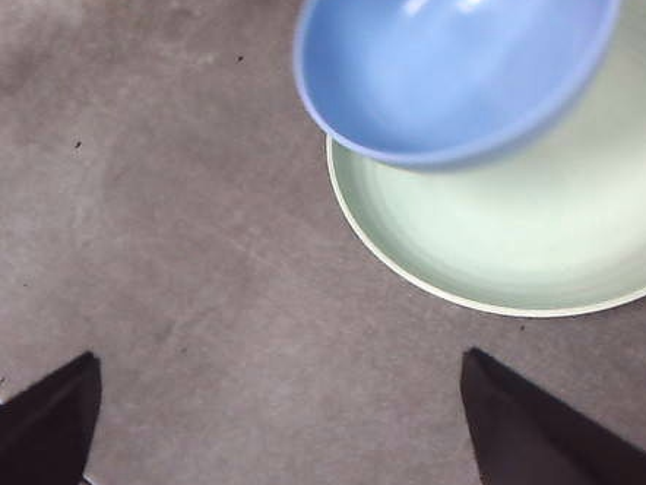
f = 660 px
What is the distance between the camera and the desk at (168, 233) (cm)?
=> 38.4 cm
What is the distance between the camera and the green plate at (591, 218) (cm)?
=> 32.8 cm
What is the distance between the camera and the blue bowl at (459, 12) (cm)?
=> 32.0 cm
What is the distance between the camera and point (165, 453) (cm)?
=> 33.7 cm
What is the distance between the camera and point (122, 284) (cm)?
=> 37.8 cm
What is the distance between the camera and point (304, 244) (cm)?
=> 36.2 cm
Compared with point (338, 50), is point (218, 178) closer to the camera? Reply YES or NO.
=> NO
